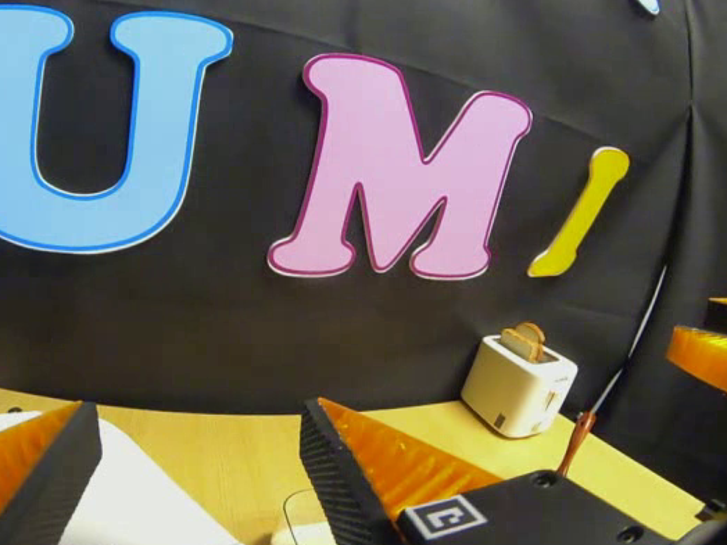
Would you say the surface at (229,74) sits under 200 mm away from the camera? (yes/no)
no
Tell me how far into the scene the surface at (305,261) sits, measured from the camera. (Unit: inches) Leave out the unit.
22.1
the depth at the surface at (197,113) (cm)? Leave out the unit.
42.8
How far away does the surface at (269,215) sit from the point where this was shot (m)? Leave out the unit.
0.517
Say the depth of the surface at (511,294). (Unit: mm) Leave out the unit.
754
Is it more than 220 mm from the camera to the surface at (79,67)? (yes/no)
yes
